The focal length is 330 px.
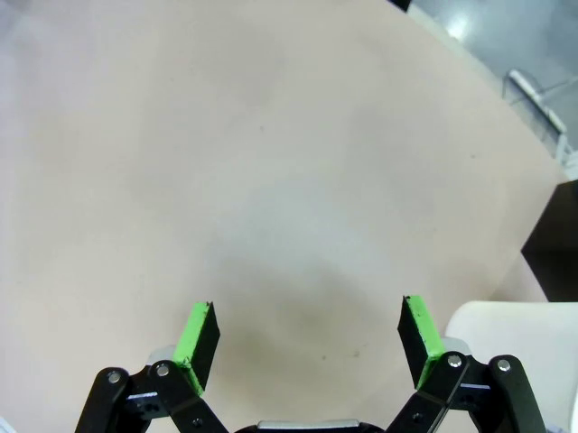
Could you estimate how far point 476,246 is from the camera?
10.50 inches

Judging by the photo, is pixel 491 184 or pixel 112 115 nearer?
pixel 112 115

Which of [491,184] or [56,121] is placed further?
[491,184]

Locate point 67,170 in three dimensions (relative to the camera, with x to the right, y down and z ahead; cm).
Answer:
(-18.6, -4.4, 23.0)

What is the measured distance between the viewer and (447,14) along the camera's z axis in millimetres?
1276

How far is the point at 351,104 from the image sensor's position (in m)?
0.264

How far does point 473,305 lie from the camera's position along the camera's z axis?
0.810 feet

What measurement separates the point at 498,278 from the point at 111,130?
1.221ft

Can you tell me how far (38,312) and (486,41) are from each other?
1.857 meters

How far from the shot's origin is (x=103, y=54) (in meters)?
0.242

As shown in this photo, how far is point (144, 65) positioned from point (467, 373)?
0.306 metres

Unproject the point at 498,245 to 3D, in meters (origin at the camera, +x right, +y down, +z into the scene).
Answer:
(0.201, 0.022, 0.270)

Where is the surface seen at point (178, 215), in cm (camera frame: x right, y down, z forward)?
(-8.3, -0.6, 23.8)

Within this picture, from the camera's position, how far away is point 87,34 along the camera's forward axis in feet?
0.793

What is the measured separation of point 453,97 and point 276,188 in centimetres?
19.8

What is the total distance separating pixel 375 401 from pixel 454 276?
0.421 ft

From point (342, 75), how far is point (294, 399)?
27.4cm

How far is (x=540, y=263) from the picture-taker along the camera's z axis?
25.5 cm

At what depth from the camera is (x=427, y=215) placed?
263mm

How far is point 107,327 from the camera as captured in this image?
223mm

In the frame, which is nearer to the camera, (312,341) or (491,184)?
(312,341)
